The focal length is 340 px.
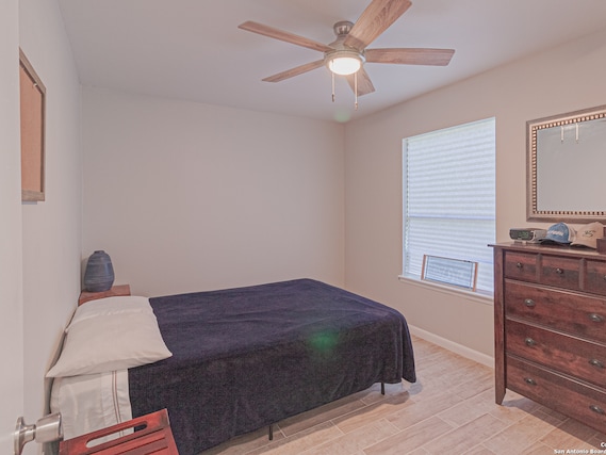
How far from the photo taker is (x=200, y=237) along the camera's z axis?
3.69 metres

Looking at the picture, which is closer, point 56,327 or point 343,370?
point 56,327

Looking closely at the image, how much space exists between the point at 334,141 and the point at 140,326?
3420 mm

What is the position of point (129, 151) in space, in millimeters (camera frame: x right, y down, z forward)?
(-1686, -735, 3314)

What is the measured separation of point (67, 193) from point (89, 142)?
1146mm

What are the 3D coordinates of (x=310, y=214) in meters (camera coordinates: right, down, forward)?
(0.10, -0.17, 4.40)

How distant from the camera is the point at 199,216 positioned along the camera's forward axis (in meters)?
3.68

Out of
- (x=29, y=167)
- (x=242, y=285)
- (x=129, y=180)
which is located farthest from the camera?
(x=242, y=285)

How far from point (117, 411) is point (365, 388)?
4.90ft

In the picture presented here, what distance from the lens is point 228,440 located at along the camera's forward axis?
6.20 feet

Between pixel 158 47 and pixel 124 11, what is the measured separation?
417 millimetres

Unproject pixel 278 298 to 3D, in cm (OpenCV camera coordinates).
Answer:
(-21, 61, 289)

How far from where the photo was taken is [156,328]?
198cm

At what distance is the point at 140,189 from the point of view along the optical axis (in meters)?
3.38

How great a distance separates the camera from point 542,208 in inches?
99.2

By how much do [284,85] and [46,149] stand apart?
212 centimetres

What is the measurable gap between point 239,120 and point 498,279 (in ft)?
9.88

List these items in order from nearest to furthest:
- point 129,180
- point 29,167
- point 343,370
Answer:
point 29,167 < point 343,370 < point 129,180

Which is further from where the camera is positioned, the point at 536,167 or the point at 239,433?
the point at 536,167

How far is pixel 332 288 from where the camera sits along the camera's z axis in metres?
3.20

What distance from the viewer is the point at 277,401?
1966 millimetres

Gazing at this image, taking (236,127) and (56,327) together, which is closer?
(56,327)

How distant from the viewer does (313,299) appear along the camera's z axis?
2828 millimetres
